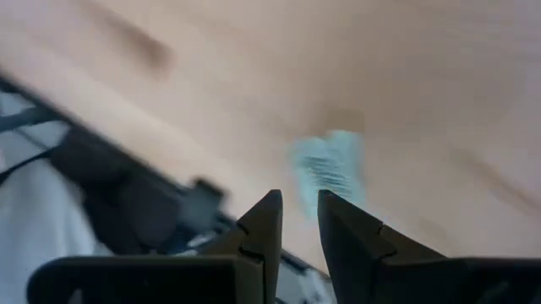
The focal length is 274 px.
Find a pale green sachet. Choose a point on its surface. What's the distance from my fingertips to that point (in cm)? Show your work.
Where the fingertips would meet: at (298, 200), depth ≈ 10.9 cm
Pale green sachet: at (329, 164), depth ≈ 14.7 cm
Ahead = object depth − fingertip depth = 14.7 − 10.9 = 3.8 cm
Right of the fingertips ≈ 2.0 cm
Down from the fingertips ≈ -1.2 cm
Total distance = √(ahead² + right² + down²) = √(3.8² + 2.0² + (-1.2)²) = 4.5 cm
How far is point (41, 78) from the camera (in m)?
0.197
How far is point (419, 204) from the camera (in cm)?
14.1
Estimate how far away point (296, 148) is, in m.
0.149
